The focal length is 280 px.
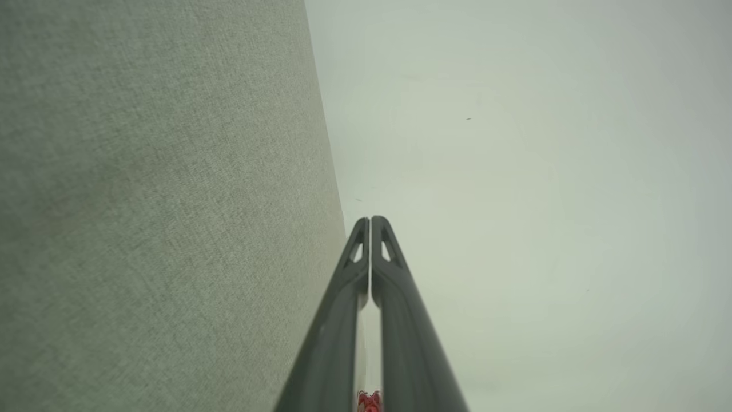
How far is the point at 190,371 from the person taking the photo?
0.17 metres

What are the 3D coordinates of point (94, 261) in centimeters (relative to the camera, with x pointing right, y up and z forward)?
(-12.2, -1.9, 11.8)

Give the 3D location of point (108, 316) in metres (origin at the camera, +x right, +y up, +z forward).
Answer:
(-0.121, -0.046, 0.124)

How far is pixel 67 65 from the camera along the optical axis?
4.17 inches

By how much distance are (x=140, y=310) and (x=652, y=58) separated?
0.69 meters

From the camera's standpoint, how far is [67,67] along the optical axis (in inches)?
4.17

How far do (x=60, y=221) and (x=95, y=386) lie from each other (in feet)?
0.25

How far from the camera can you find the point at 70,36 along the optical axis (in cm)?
10.6

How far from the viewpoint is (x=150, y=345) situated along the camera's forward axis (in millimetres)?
143

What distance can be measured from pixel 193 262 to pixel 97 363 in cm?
6.4

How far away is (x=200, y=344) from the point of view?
0.17m

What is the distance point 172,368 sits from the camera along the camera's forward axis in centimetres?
15.6

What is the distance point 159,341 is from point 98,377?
3.2 centimetres

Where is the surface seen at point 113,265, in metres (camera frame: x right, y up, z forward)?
(-0.120, -0.022, 0.126)

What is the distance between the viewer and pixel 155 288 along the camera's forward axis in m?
0.15

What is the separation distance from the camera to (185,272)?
0.16 metres
